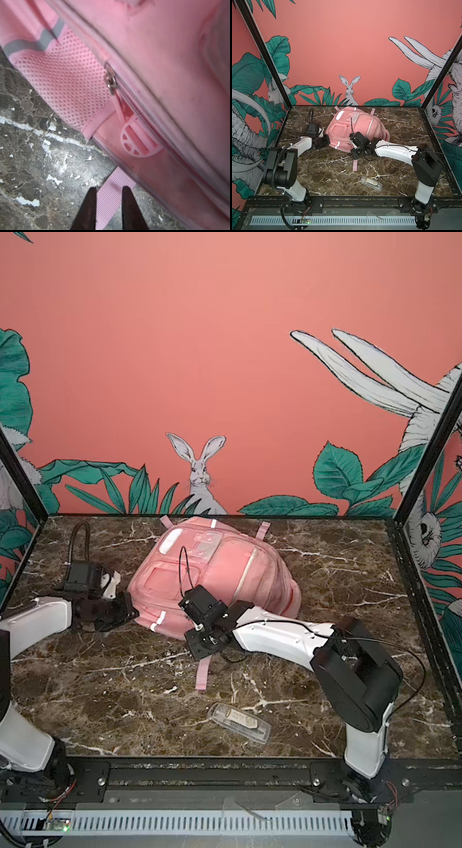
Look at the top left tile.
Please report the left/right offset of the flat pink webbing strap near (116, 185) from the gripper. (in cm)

It comes to 1.2 cm right.

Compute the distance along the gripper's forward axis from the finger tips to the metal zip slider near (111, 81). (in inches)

Something like 1.1 in.

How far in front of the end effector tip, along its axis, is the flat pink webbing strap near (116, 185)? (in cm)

The flat pink webbing strap near (116, 185): 3.8 cm.

